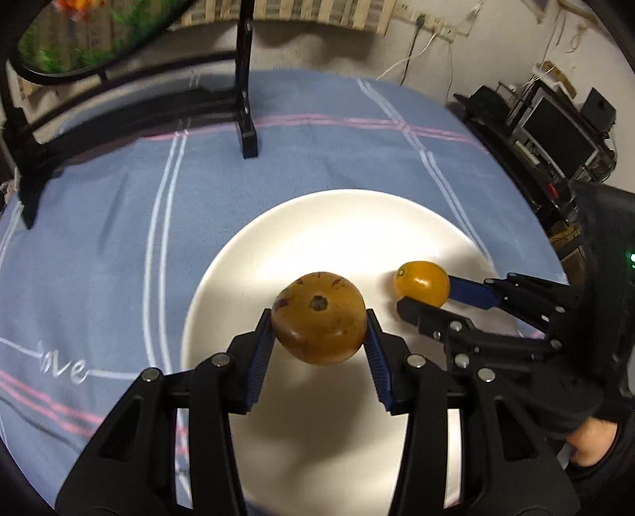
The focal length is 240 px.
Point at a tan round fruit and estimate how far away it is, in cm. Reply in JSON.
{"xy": [318, 316], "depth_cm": 10.3}
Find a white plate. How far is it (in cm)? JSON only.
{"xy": [318, 447], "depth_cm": 11.8}
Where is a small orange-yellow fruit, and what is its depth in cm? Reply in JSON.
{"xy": [424, 282], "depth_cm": 15.5}
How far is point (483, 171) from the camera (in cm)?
30.2
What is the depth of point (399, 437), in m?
0.128
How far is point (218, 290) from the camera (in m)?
0.133
